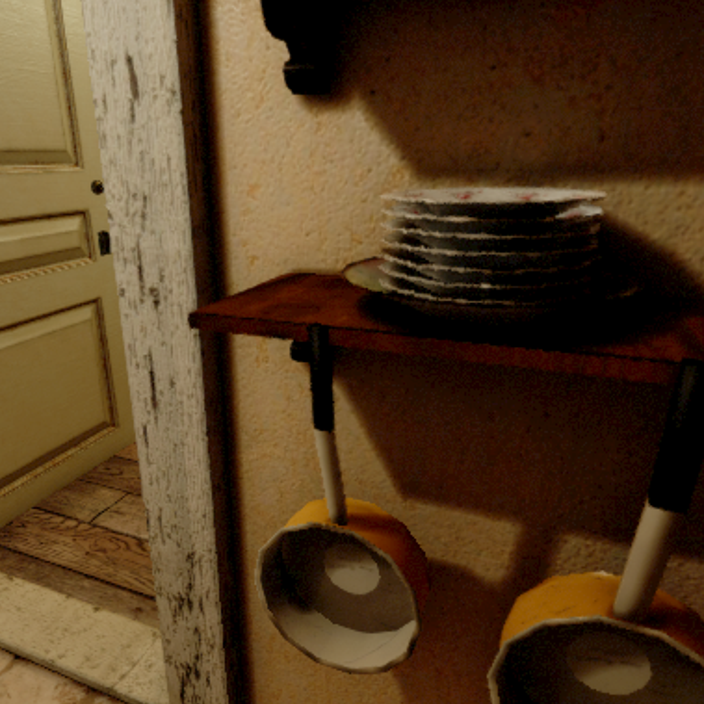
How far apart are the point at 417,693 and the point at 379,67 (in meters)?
1.07

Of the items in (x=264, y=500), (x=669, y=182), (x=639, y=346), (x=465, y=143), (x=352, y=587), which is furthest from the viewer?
(x=264, y=500)

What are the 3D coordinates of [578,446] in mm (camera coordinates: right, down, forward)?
(319, 138, 880)

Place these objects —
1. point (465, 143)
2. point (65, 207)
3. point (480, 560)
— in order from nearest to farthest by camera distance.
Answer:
point (465, 143), point (480, 560), point (65, 207)

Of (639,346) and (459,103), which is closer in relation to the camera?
(639,346)

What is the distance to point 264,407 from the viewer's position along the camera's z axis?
1.04m

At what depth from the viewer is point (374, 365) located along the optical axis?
3.11 feet

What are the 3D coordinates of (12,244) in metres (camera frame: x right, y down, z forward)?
(-1.22, -0.38, 2.04)

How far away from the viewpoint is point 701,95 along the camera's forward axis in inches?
28.5

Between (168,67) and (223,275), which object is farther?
(223,275)

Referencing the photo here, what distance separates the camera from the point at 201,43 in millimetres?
894

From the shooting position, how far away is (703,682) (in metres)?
0.75

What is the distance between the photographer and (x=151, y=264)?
103 centimetres

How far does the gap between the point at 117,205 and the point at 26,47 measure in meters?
1.49

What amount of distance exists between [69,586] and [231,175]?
1586mm

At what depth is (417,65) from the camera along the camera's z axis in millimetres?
808

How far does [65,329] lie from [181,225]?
166 cm

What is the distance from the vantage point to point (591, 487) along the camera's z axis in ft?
2.92

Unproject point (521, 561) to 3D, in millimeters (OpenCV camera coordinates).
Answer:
(265, 338, 963)

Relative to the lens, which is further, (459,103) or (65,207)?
(65,207)

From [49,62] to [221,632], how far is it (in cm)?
207

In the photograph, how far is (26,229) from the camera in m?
2.11

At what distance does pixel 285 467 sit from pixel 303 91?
2.02 ft
